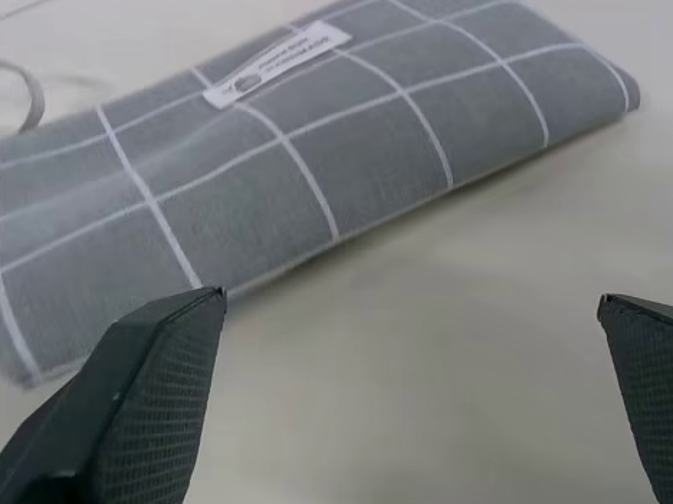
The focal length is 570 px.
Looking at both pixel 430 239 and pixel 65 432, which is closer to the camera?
pixel 65 432

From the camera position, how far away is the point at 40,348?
0.505ft

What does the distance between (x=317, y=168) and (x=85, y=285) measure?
0.242 feet

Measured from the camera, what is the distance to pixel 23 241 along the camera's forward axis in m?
0.174

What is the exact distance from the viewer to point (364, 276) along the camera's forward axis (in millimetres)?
179

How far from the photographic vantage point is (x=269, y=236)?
16.8cm

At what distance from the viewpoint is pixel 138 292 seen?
16.1 centimetres

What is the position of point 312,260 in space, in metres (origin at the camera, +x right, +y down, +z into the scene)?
(-0.008, 0.003, 0.188)

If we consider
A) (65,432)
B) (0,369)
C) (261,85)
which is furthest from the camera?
(261,85)

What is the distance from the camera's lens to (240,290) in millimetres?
168

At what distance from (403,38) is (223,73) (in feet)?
0.235

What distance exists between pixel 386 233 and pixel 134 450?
0.134 meters

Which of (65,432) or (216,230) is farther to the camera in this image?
(216,230)

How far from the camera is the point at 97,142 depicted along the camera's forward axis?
8.36 inches

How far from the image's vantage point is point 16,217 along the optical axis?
0.608 feet

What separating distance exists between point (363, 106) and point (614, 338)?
4.51 inches

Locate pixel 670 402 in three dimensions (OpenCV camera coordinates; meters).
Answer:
(0.047, 0.021, 0.076)

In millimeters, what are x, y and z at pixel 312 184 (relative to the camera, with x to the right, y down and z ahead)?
(-7, -20, 172)

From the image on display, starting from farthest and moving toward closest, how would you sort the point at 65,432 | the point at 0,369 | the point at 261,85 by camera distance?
the point at 261,85, the point at 0,369, the point at 65,432

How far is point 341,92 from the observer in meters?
0.191

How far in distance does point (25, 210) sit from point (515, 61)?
170 mm

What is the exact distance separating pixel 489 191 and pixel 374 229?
4.2 cm

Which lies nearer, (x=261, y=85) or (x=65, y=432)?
(x=65, y=432)
